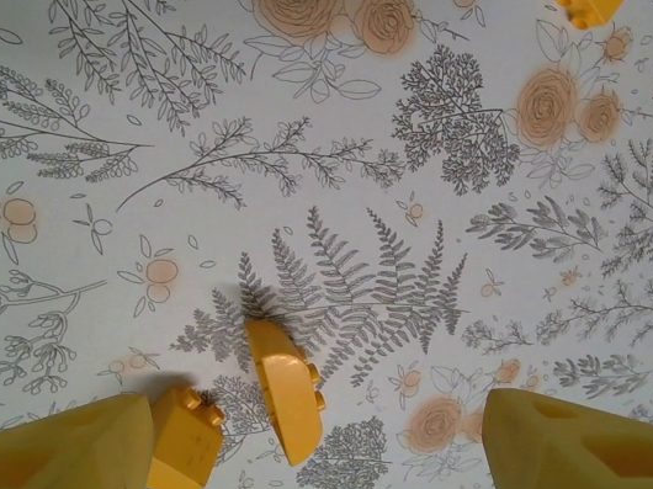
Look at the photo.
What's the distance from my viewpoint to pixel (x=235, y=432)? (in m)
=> Roughly 0.243 m.
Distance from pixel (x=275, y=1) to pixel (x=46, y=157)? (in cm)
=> Around 10.6 cm.
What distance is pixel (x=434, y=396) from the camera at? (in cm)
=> 29.0 cm from the camera.
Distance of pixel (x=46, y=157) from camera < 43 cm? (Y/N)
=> Y
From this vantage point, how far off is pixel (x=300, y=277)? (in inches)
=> 9.1 in from the camera.
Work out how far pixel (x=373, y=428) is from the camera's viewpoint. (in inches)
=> Approximately 11.0 in.
